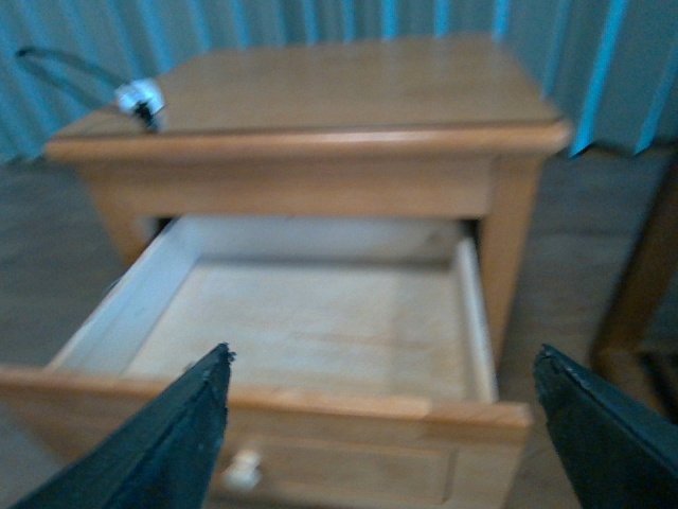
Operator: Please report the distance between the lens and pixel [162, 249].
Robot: 48 centimetres
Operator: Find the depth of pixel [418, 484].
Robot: 29 centimetres
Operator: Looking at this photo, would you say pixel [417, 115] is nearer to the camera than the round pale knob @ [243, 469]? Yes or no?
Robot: no
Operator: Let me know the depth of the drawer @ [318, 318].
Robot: 46 centimetres
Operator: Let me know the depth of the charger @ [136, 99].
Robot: 41 centimetres
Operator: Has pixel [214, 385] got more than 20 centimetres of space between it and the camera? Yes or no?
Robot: no
